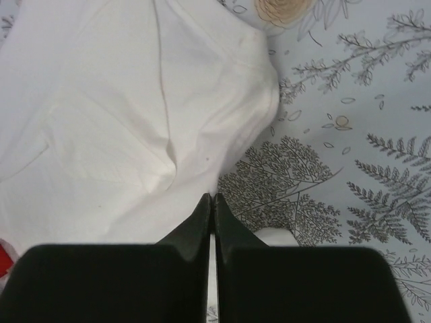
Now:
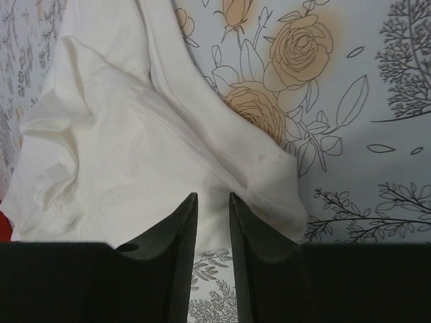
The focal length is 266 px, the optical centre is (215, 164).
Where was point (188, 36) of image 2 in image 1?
out of view
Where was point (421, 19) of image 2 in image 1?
out of view
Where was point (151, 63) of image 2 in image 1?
out of view
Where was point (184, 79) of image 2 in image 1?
out of view
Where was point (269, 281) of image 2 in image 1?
on the gripper
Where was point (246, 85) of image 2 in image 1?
out of view
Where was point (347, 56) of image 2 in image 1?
out of view
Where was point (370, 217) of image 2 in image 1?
[378, 47]
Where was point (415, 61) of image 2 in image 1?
out of view
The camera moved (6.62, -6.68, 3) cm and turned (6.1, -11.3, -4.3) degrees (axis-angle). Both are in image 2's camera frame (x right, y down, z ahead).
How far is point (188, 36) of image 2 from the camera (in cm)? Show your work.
Same point in image 1: out of view, so can't triangulate
Depth by eye ≈ 14.6 cm
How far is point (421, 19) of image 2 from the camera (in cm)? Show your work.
Same point in image 1: out of view, so can't triangulate
Depth by eye ≈ 8.4 cm
